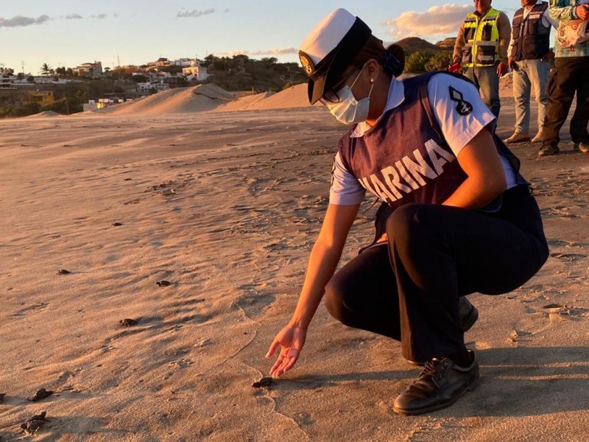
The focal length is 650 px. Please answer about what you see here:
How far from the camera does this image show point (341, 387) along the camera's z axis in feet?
7.71

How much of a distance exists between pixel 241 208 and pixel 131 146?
7400 mm

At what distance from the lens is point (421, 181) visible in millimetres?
2262

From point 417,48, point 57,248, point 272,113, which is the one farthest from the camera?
point 417,48

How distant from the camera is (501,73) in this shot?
760 centimetres

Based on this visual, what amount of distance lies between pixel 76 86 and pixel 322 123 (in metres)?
67.7

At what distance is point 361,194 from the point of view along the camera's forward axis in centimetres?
244

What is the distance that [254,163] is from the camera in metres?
8.38

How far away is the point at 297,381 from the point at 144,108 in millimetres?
33790

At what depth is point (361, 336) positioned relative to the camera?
9.11ft

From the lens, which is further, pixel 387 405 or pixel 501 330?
pixel 501 330

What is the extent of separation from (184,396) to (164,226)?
302 cm

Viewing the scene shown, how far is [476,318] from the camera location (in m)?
2.63

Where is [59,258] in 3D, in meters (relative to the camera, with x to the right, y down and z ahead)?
(-1.65, 0.27, 4.55)

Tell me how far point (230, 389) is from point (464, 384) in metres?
0.84

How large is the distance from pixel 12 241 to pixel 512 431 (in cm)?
442

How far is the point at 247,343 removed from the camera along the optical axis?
9.18 ft

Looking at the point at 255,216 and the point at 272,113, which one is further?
the point at 272,113

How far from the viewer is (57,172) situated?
9383 millimetres

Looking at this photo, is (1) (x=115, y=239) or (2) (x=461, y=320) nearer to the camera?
(2) (x=461, y=320)

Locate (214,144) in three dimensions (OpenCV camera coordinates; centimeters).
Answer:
(-144, -138, 1173)

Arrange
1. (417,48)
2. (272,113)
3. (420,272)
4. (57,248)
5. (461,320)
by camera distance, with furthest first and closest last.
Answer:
(417,48), (272,113), (57,248), (461,320), (420,272)

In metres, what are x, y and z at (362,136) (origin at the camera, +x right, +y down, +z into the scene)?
(0.24, -0.30, 2.32)
